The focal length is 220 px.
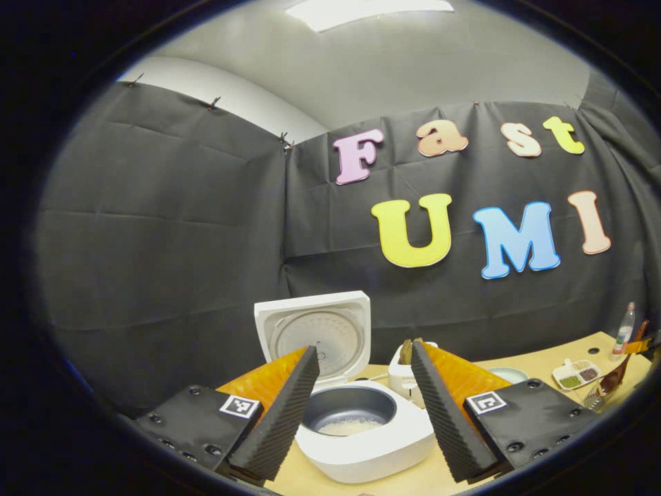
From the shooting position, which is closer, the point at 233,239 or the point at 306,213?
the point at 233,239

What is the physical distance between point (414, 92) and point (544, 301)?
9.353 feet

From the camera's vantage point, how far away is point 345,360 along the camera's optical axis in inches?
18.59

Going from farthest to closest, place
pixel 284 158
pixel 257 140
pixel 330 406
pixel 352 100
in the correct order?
pixel 352 100
pixel 284 158
pixel 257 140
pixel 330 406

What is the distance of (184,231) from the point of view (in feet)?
2.442

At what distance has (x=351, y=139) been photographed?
3.641 feet

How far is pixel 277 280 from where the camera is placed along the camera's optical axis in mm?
1126

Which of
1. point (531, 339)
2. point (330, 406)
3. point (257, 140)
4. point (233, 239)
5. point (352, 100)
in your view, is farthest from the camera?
point (352, 100)

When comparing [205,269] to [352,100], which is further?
[352,100]

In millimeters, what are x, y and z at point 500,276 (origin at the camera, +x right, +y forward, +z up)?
(628, 631, -121)

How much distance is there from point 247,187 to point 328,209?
456mm

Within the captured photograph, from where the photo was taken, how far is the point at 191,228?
77.0cm

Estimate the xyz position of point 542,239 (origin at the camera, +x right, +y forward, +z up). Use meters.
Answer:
(0.788, 0.538, 0.042)

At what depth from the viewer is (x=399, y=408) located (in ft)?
1.014

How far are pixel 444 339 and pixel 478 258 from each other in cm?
39.4

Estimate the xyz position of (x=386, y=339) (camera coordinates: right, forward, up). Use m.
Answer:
(0.231, 0.847, -0.450)

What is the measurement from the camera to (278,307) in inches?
16.04

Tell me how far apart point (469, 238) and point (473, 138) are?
55.3 cm

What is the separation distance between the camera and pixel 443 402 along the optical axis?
0.063 meters

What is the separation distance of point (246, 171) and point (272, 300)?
775 mm

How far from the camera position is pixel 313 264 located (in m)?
1.076

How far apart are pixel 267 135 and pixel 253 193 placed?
539 millimetres

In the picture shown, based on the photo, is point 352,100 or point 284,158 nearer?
point 284,158
